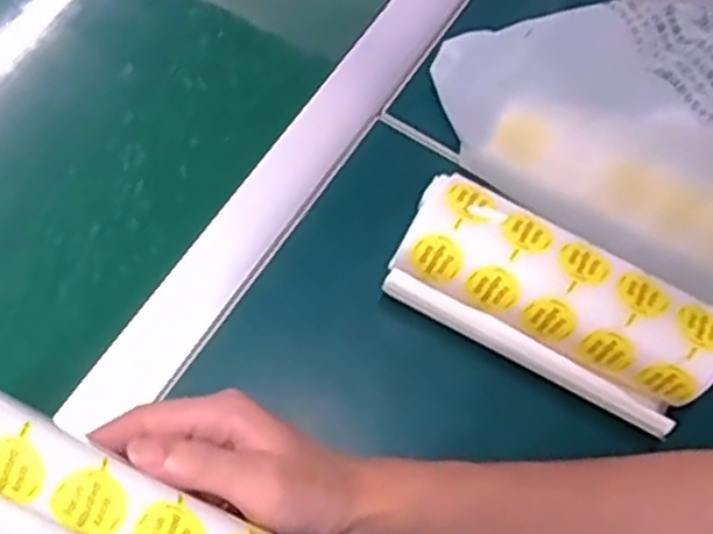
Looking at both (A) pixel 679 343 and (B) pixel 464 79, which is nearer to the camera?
(A) pixel 679 343

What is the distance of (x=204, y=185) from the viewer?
49.2cm

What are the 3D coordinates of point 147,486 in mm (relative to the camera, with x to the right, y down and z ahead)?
(-79, 83, 293)

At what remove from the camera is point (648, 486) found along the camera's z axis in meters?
0.382

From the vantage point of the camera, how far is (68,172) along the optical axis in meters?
0.487

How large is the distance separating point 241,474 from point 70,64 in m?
0.321

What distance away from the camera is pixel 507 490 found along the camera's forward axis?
37.6cm

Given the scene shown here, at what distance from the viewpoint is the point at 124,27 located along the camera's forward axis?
1.768ft

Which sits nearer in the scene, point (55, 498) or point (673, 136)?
point (55, 498)

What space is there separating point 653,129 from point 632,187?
0.041 meters

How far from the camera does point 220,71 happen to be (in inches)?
20.95

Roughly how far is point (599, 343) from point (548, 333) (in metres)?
0.025

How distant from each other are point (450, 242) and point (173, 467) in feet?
0.617

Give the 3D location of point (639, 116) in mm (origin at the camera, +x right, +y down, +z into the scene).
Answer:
(159, -85, 507)

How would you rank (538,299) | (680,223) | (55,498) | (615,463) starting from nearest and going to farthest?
1. (55,498)
2. (615,463)
3. (538,299)
4. (680,223)

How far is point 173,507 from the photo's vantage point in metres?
0.292

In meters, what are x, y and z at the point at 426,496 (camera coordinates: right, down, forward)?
(0.030, 0.104, 0.369)

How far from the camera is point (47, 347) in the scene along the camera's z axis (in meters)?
0.429

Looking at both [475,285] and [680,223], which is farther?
[680,223]

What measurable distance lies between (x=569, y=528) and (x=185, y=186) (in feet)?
0.933

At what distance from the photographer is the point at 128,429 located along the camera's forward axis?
346 millimetres

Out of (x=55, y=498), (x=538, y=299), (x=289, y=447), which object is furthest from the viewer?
(x=538, y=299)

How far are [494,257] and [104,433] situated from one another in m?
0.213
